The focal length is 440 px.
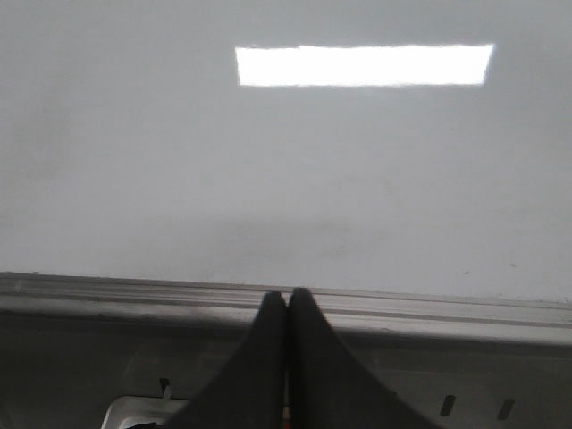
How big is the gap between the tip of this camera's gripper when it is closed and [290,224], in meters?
0.099

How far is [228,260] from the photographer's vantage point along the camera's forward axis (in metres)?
0.213

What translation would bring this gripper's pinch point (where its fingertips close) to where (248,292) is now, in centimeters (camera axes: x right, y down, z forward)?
(-2.1, 1.0, 9.2)

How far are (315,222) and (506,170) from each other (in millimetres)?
95

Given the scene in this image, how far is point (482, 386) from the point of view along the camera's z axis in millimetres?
287

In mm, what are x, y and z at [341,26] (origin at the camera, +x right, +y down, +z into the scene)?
(27, -93, 230)

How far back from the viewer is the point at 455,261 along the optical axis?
8.10 inches

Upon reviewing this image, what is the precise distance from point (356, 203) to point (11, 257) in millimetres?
174

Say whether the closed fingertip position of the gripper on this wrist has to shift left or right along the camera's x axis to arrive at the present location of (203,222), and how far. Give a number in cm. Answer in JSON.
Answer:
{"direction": "left", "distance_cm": 4.3}

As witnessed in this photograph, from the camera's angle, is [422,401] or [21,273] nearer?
[21,273]

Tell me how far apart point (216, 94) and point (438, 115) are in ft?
0.372

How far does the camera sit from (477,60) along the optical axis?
0.722ft

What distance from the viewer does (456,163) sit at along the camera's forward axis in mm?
214

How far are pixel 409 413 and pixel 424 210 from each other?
0.157 meters

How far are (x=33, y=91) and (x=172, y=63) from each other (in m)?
0.076

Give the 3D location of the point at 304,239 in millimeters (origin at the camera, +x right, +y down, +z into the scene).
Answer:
(7, 16, 213)

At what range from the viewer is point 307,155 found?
0.721 feet

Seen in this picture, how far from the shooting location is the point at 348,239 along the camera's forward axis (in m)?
0.211

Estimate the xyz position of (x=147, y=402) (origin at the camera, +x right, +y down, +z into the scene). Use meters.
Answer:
(-0.105, 0.146, 0.326)

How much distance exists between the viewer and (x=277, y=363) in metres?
0.080

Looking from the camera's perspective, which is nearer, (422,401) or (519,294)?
(519,294)

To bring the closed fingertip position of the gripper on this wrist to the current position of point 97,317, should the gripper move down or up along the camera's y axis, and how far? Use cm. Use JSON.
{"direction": "down", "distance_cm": 2.1}

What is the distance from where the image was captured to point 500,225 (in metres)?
0.207

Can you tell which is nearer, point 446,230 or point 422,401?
point 446,230
